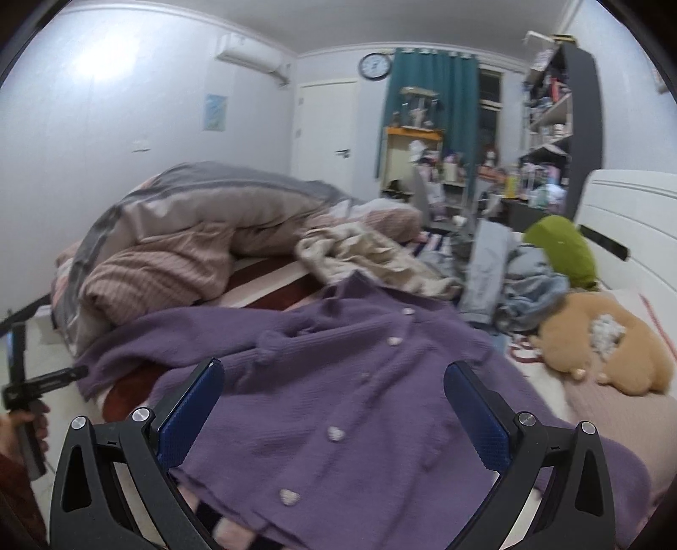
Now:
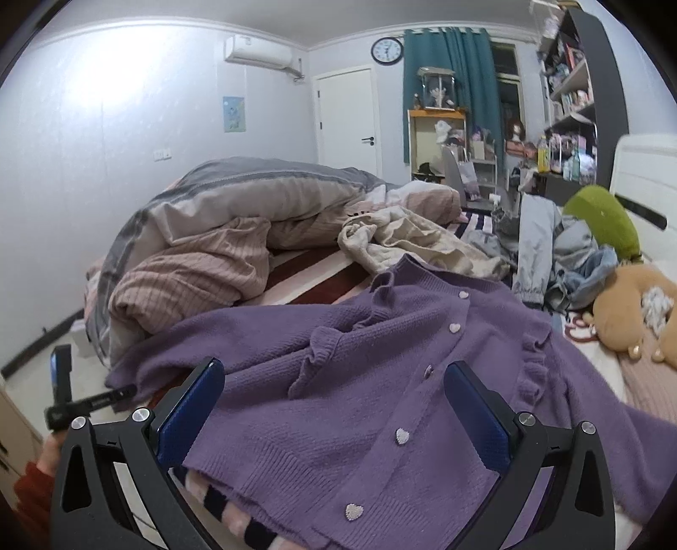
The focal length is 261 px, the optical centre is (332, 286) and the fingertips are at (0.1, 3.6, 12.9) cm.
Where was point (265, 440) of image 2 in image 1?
[212, 428]
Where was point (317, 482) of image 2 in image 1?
[257, 468]
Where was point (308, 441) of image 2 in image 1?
[250, 431]
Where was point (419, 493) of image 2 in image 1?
[350, 486]
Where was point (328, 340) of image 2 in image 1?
[274, 343]
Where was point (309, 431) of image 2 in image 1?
[251, 422]
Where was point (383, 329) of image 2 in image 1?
[326, 336]
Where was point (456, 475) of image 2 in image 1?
[384, 472]
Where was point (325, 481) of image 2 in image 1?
[264, 468]
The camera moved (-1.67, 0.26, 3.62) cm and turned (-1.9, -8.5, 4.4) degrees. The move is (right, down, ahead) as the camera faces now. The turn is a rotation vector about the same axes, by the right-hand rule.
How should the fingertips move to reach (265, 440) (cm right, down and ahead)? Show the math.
Match in image 1: (212, 428)
Lens distortion: too large to triangulate
Depth by eye ~ 22.8 cm
Right of the camera ~ -6.9 cm
Down from the camera ~ 15.8 cm
Offset = (right, down, depth) - fingertips = (-6.9, 15.8, 22.8) - (0.1, 3.6, 12.9) = (-7.0, 12.2, 9.9) cm
Between the fingers? no
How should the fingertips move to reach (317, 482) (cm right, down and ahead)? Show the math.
Match in image 1: (257, 468)
Lens distortion: large, but it has little effect on this depth
With the camera's turn undone = (257, 468) rotated by (1.9, 8.5, -4.4) degrees = (312, 454)
Disparity in y = 454 - 482 = -28 px
Pixels from centre = 454 - 286 = 168 px
Depth = (focal length * move down - pixels from centre * move ahead) / disparity = (261 * 0.26 - 168 * 3.62) / (-28) = (67.86 - 608.16) / (-28) = -540.3 / (-28) = 19.3 cm
Right of the camera ~ -1.4 cm
Down from the camera ~ 18.2 cm
Offset = (right, down, depth) - fingertips = (-1.4, 18.2, 19.3) - (0.1, 3.6, 12.9) = (-1.5, 14.6, 6.4) cm
Between the fingers? no
